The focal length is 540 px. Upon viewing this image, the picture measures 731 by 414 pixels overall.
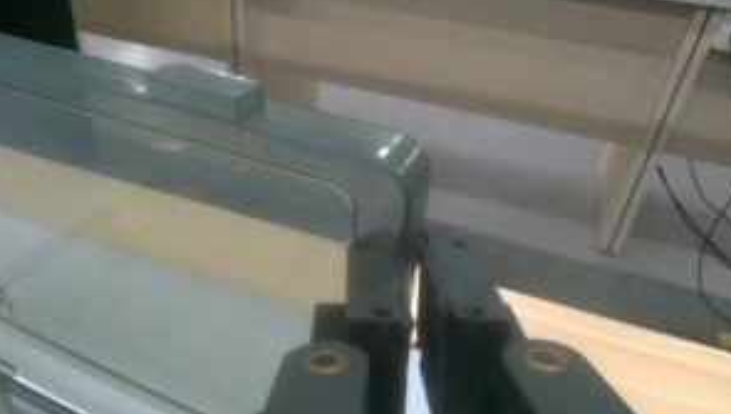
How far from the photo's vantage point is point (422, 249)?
3.99 inches

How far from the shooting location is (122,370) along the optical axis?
0.201m

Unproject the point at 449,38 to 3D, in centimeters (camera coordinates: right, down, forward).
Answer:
(22.5, -44.9, 147.4)

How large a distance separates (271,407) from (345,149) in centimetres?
5.5

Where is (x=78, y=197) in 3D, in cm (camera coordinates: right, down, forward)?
(-9.0, -0.3, 16.8)

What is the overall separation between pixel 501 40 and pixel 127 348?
1.400 metres

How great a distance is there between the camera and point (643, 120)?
141.0 centimetres

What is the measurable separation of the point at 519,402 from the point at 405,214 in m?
0.051

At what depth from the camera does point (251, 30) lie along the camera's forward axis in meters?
1.651

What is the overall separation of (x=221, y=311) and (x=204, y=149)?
0.209 ft

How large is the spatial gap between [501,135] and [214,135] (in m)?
2.252

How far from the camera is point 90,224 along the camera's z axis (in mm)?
173

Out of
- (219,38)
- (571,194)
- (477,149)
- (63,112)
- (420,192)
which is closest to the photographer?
(420,192)

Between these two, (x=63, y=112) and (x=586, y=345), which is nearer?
(x=63, y=112)

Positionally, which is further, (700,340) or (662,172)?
(662,172)

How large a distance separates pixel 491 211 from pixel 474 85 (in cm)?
43.1

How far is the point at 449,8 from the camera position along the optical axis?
1433 millimetres

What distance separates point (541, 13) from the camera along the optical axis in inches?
53.79

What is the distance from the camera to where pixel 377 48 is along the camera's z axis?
1.555m

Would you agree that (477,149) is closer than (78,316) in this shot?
No

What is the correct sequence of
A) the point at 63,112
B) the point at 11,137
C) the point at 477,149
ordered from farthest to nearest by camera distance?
the point at 477,149
the point at 11,137
the point at 63,112

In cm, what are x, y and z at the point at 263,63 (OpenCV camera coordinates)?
(-31.5, -44.3, 169.6)

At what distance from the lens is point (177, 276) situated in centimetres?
16.8
